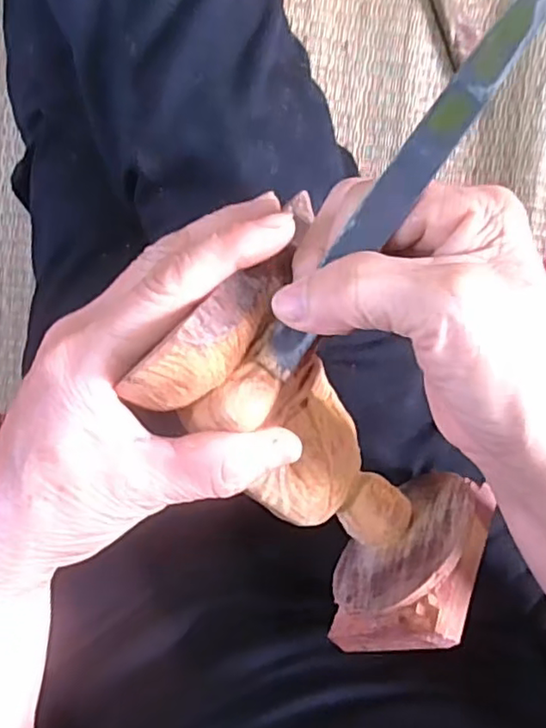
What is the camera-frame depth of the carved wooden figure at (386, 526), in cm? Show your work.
Edge pixels: (184, 316), (463, 632)
True size across the view ≈ 17.1 cm
Apparent size = √((463 − 184)² + (632 − 316)²) = 422 px
Focal length ≈ 620 px
Distance = focal length × true size / apparent size = 620 × 17.1 / 422 = 25.1 cm
